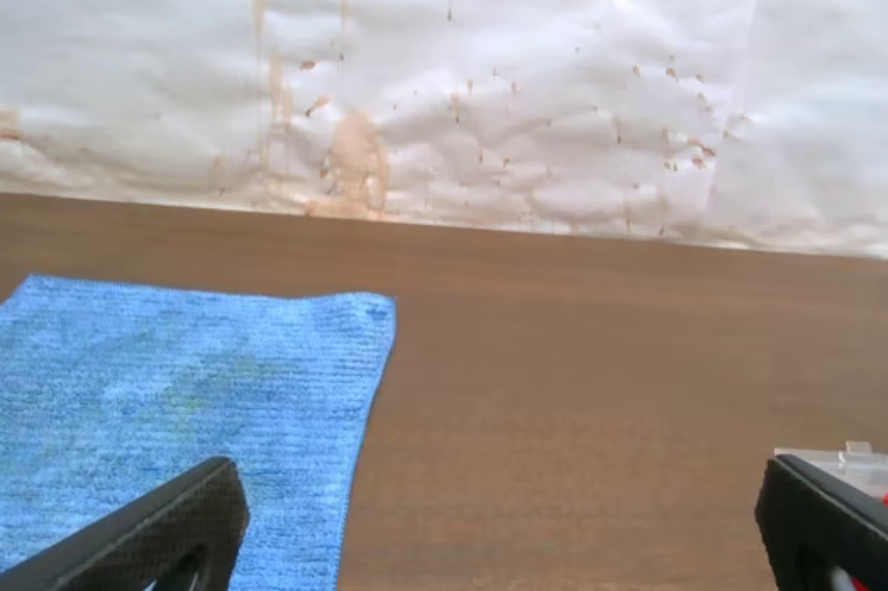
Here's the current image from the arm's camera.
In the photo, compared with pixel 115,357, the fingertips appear lower.
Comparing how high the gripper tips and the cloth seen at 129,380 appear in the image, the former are lower.
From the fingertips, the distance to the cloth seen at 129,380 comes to 338 mm.
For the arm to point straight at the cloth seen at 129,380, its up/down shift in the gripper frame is 132 mm down.
